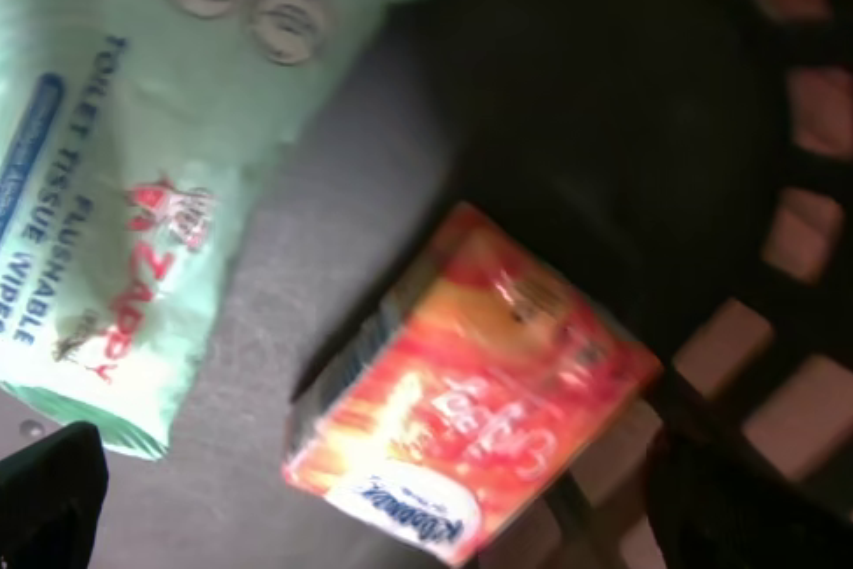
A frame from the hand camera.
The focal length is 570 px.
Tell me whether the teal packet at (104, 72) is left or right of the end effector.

Looks like left.

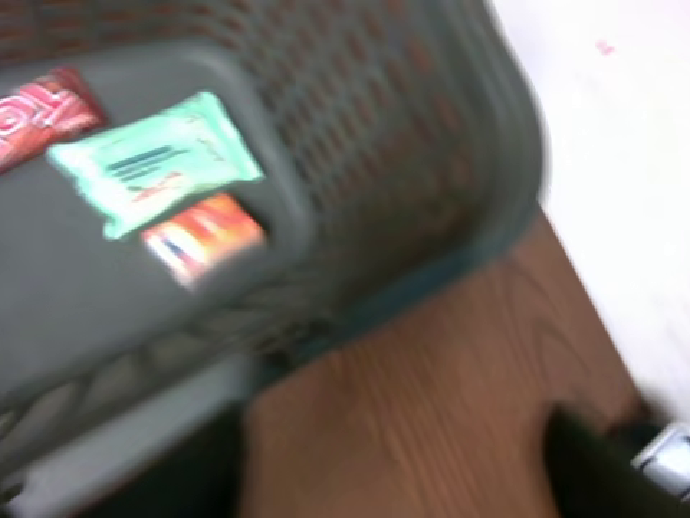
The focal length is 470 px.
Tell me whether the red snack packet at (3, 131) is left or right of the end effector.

Looks like left.

